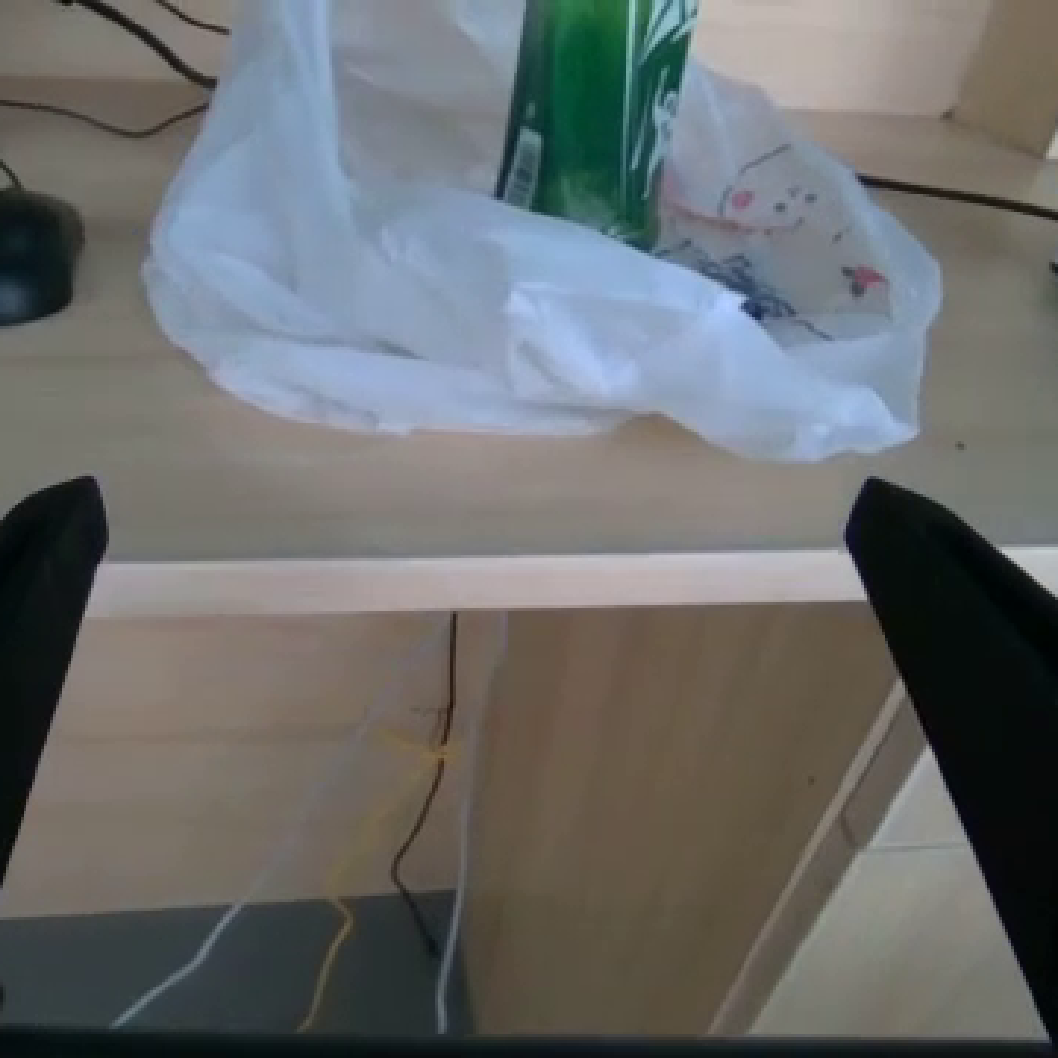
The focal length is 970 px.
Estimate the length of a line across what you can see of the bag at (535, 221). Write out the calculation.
Actual size: about 26.5 cm
Edge pixels: (165, 196), (921, 249)
Apparent size = sqrt((921 - 165)^2 + (249 - 196)^2) = 758 px
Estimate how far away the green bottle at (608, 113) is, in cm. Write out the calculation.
Actual size: about 5.8 cm
Edge pixels: (516, 96), (672, 125)
Apparent size = sqrt((672 - 516)^2 + (125 - 96)^2) = 159 px
Depth = focal length * actual size / apparent size = 970 * 5.8 / 159 = 35.4 cm
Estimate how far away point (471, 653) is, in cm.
87.0
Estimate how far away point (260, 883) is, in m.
1.099
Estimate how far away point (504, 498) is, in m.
0.278
